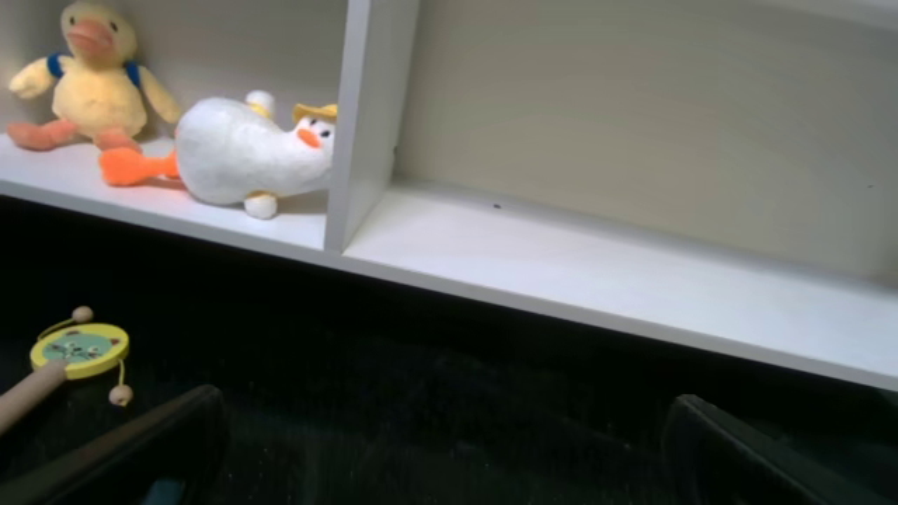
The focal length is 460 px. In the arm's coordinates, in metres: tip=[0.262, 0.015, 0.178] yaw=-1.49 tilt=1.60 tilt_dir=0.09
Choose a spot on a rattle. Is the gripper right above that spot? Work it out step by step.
Rattle: at (79, 351)
Where the gripper would land: below the image
Gap right in the image ≈ -0.209 m
Gap up in the image ≈ 0.146 m
Image right, in the arm's axes = (cos(yaw), sin(yaw)) = (cos(-1.49), sin(-1.49)) = (0.081, -0.997)
Image up, in the arm's axes = (-sin(yaw), cos(yaw)) = (0.997, 0.081)
Move = gap right · image right + gap up · image up = -0.209 · (0.081, -0.997) + 0.146 · (0.997, 0.081) = (0.129, 0.220) m
New position = tip + move = (0.262, 0.015) + (0.129, 0.220) = (0.391, 0.235) m
Distance to move = √(0.129² + 0.220²) = 0.255 m
Lined up (within 0.02 m)? 0.255 ≥ 0.02, so no
